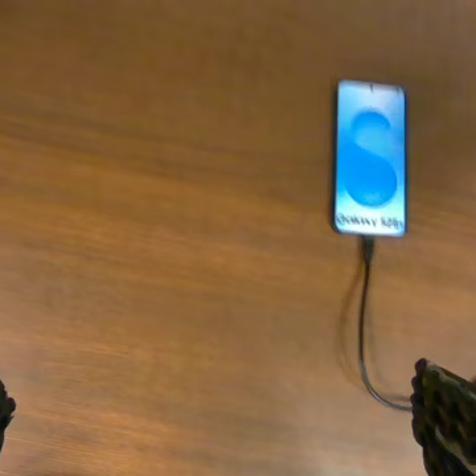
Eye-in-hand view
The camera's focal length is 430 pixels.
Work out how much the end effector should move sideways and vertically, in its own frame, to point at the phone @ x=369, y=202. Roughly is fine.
15 centimetres right, 8 centimetres down
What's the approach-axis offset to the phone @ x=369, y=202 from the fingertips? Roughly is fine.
33 centimetres
